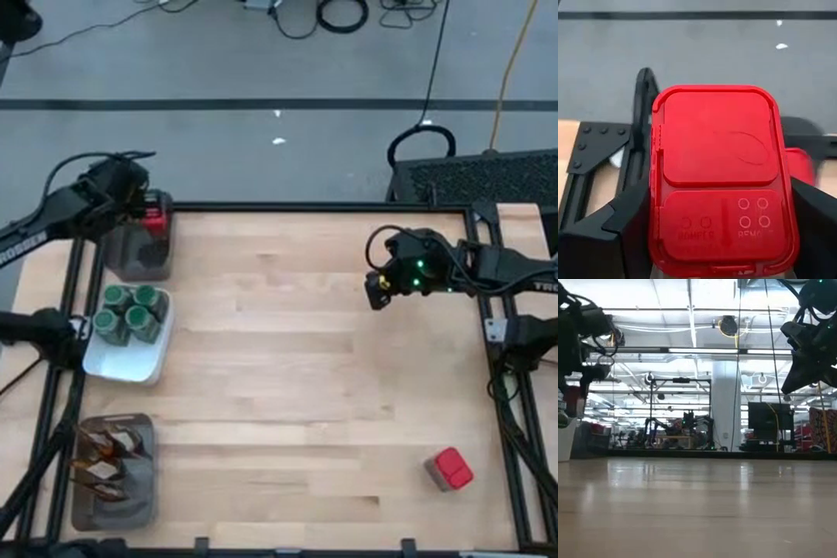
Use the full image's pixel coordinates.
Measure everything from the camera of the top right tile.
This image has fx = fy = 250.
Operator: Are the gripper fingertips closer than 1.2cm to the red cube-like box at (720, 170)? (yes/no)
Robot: no
